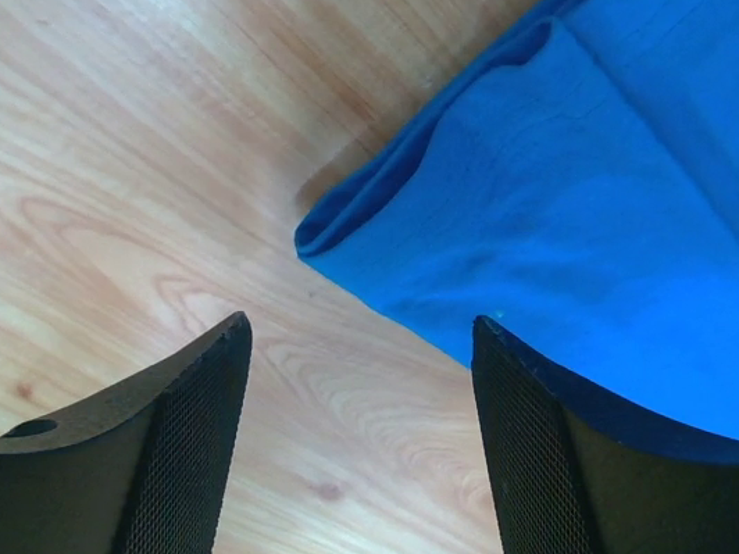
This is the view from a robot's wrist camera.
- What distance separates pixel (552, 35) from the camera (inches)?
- Close to 4.7 in.
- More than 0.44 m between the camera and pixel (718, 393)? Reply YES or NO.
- NO
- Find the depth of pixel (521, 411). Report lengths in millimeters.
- Pixel (521, 411) sits about 105 mm away.
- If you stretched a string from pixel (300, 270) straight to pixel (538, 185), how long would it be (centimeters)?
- ~7.3 cm
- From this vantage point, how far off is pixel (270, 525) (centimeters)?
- About 26.5 cm from the camera.
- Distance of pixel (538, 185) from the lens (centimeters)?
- Depth: 14.5 cm.
